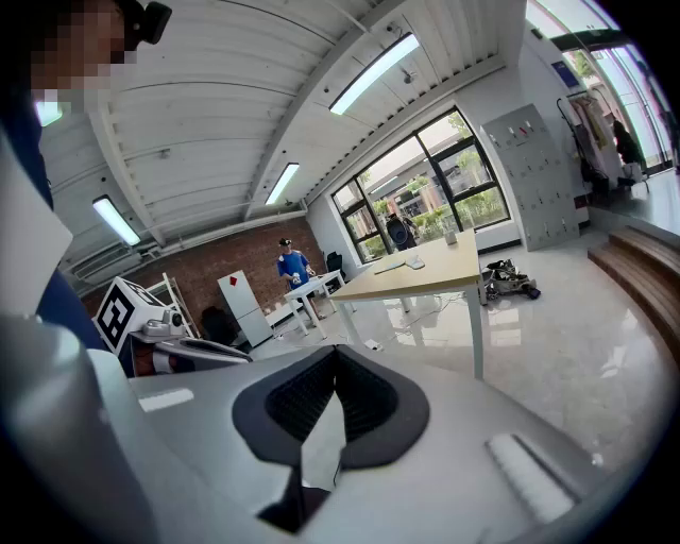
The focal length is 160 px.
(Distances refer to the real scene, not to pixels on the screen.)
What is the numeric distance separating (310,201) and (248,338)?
3653 millimetres

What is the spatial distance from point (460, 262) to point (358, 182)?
11.135 ft

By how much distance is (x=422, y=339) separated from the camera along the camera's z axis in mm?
1257

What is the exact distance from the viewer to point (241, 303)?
2.673 metres

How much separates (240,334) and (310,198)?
12.315ft

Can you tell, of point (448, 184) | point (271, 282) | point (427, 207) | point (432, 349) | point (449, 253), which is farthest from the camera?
point (271, 282)

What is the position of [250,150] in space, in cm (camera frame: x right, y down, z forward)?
(-121.4, -160.7, 175.0)

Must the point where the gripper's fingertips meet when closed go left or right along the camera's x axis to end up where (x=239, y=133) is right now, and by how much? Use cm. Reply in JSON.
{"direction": "left", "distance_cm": 116.7}

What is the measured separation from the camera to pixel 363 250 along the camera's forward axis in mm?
4229

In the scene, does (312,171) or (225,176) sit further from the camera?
(312,171)

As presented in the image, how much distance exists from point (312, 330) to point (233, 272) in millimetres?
2246

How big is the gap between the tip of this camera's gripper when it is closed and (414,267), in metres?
0.948

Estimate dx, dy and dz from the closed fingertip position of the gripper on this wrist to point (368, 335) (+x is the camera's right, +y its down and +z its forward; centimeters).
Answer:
(34.4, 72.5, 162.3)

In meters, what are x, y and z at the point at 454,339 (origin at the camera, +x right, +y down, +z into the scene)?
(0.925, 0.580, 1.056)

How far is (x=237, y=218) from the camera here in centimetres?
340.8

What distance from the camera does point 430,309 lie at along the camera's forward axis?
1.614 metres

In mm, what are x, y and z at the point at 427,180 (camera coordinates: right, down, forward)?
(1699, -1662, 2610)

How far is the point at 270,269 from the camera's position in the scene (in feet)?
12.327

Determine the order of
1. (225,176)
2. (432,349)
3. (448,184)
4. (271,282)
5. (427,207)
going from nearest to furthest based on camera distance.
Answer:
1. (432,349)
2. (225,176)
3. (448,184)
4. (427,207)
5. (271,282)

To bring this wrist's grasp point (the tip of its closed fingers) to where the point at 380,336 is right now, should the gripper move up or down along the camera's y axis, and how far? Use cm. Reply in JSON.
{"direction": "down", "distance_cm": 68.4}

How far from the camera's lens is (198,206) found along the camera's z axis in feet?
7.148

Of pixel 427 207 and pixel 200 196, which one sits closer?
pixel 200 196

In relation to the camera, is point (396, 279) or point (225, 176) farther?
point (225, 176)

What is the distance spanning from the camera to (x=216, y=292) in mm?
2862

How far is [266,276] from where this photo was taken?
3.655 m

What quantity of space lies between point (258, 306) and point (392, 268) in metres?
2.702

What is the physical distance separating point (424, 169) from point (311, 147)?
209.5 cm
